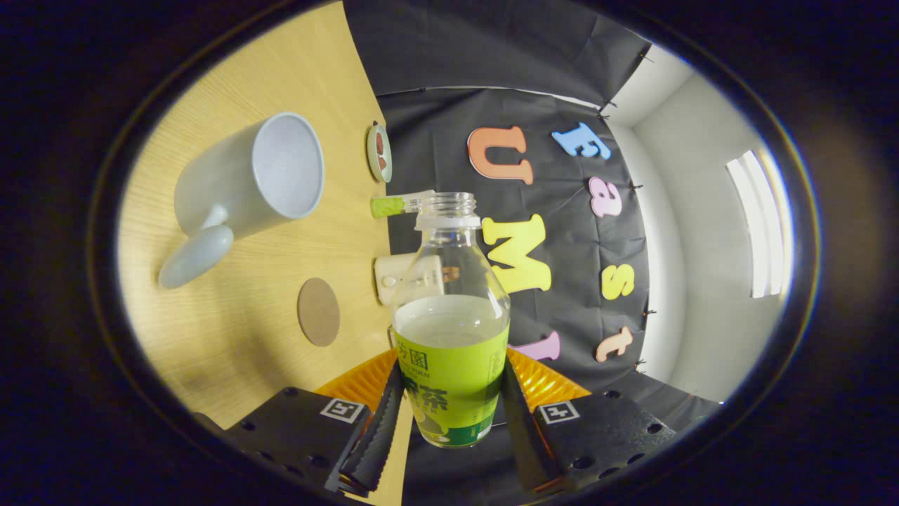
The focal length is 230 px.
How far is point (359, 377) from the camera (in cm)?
9.3
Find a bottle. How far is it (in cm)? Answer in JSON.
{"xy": [451, 304], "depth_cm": 9.5}
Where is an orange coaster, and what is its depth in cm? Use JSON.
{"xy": [317, 301], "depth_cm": 30.4}
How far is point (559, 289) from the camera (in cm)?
89.1
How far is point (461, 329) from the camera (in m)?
0.091
